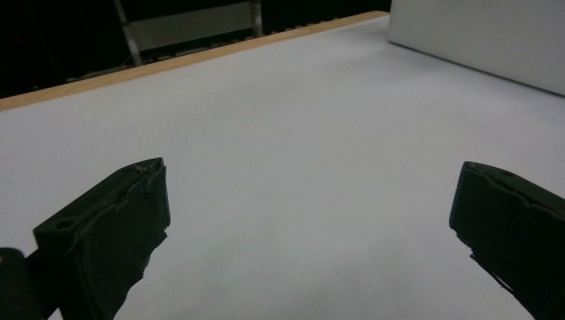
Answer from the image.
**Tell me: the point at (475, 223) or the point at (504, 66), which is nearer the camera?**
the point at (475, 223)

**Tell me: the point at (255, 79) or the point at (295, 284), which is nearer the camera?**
the point at (295, 284)

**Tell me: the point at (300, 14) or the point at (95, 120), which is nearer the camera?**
the point at (95, 120)

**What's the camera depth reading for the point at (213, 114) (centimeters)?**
about 31 centimeters

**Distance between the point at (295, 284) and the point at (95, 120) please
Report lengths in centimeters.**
about 27 centimeters

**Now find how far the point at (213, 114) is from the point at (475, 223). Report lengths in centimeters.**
about 27 centimeters

